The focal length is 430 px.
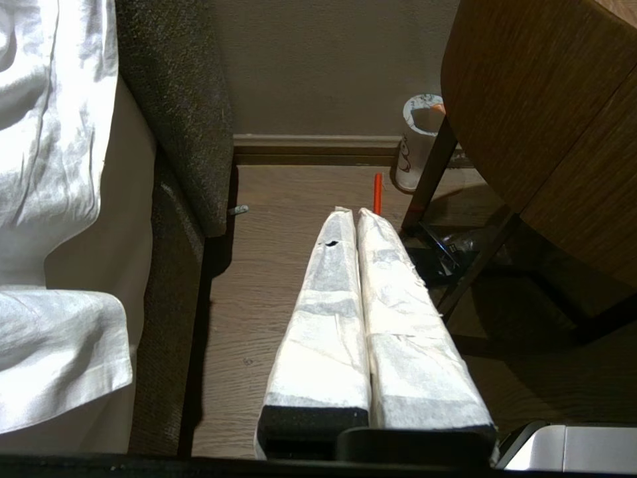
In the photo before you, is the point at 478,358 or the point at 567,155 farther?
the point at 478,358

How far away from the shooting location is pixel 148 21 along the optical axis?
15.01 inches

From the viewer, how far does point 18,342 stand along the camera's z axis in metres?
0.190

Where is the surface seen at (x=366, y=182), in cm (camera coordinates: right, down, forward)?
(10.8, -12.5, 94.8)

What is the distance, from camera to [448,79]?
0.393 meters

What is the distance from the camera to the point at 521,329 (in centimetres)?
75.6

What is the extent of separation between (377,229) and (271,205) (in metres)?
0.809

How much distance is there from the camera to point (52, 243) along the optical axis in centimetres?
24.0

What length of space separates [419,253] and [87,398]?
66.8 cm

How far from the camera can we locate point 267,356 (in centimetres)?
75.2

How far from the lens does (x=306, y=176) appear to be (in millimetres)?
958

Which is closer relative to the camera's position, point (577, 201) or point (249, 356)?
point (577, 201)

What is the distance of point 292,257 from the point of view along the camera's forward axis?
0.853 m

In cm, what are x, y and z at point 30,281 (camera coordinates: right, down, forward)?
(-16.0, 2.3, 23.5)

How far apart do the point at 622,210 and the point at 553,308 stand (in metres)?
0.556

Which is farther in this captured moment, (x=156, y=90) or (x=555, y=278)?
(x=555, y=278)

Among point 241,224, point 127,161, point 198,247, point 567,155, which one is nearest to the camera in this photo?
point 567,155

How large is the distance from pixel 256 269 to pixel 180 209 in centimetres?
29.4

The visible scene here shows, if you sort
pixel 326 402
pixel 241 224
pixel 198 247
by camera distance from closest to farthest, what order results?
pixel 326 402 → pixel 198 247 → pixel 241 224

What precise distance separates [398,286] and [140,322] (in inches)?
14.46

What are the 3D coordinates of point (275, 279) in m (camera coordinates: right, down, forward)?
(-0.081, 0.079, 0.828)

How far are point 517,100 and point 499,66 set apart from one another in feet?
0.095

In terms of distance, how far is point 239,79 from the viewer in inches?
29.95
